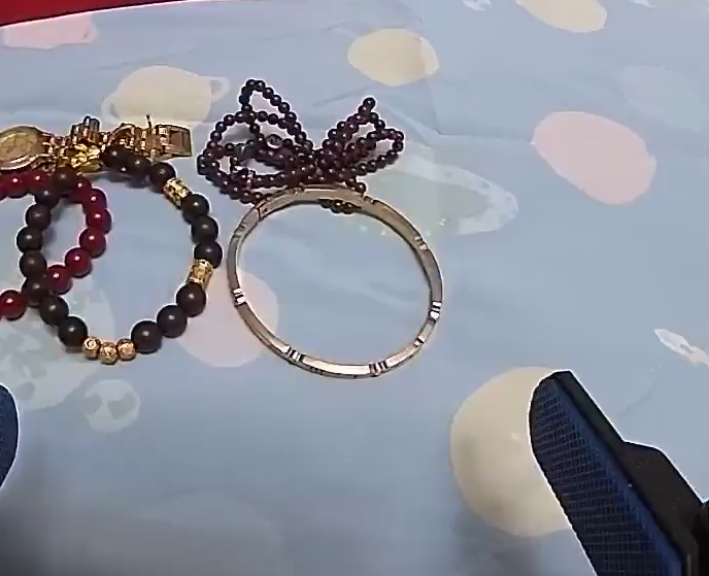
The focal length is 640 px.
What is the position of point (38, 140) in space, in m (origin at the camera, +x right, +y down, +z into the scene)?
(-0.104, -0.047, 0.190)

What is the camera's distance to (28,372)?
0.487 feet

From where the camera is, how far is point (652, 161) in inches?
8.55

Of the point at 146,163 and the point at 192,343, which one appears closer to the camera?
the point at 192,343

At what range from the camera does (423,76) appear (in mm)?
228

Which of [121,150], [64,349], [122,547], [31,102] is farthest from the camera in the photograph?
[31,102]

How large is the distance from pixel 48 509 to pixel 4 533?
0.013 metres

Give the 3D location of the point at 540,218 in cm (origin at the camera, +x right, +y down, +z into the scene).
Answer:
(5.9, -2.1, 19.6)

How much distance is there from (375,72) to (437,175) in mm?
53

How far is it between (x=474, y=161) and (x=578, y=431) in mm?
126

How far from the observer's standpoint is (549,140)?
0.217 metres

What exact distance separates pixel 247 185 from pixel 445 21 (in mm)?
127

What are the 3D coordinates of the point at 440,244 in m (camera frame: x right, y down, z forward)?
(0.025, -0.012, 0.186)

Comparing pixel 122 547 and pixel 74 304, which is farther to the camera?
pixel 74 304

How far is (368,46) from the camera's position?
23.5 centimetres

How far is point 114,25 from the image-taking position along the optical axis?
23.2 cm

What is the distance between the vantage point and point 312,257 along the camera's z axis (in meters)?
0.180

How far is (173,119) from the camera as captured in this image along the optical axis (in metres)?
0.204

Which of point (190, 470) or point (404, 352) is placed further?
point (404, 352)

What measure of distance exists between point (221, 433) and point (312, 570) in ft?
0.130

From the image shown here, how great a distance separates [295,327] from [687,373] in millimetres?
114

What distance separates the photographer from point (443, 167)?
0.203 metres

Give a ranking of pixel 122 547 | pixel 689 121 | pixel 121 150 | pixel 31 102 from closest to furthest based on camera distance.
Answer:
pixel 122 547 < pixel 121 150 < pixel 31 102 < pixel 689 121
